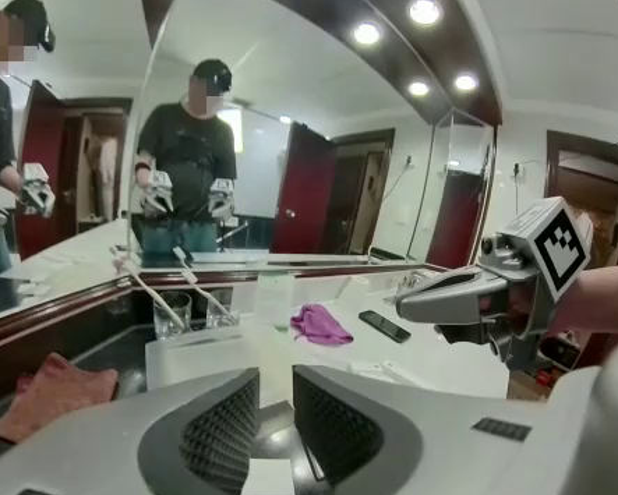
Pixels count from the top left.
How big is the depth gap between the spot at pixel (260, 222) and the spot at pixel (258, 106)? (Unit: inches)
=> 35.4
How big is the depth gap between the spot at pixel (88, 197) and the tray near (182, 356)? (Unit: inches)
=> 54.9
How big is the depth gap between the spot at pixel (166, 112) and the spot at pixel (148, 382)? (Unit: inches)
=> 20.1
